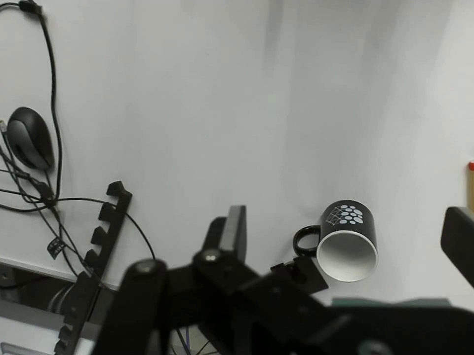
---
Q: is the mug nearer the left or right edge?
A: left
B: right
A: B
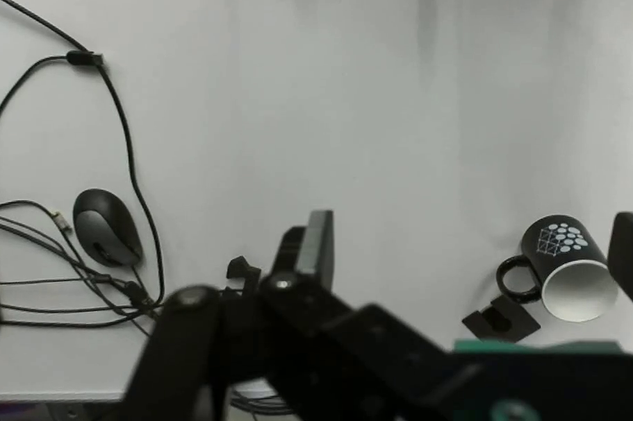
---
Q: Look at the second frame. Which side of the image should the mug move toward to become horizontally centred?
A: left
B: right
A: A
